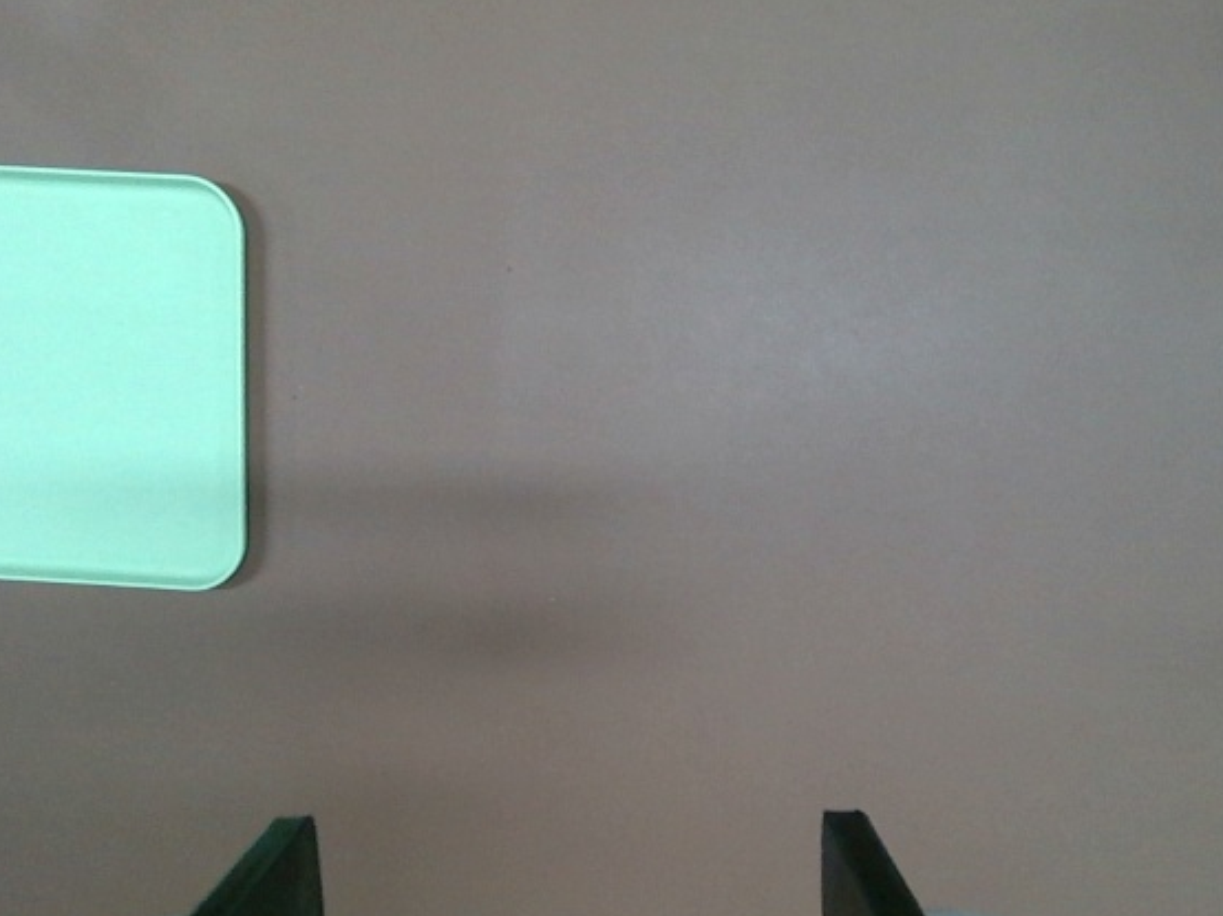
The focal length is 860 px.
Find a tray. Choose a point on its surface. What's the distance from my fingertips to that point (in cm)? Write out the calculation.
Where the fingertips would meet: pixel (571, 826), depth ≈ 16.4 cm
Tray: pixel (80, 292), depth ≈ 54.7 cm
Forward = object depth − fingertip depth = 54.7 − 16.4 = 38.3 cm
Right of the fingertips ≈ -34.3 cm
Down from the fingertips ≈ -20.4 cm
Straight-line distance = √(forward² + right² + down²) = √(38.3² + (-34.3)² + (-20.4)²) = 55.3 cm
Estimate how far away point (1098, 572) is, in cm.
55.6
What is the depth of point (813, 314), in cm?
53.9
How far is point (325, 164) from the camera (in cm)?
53.5
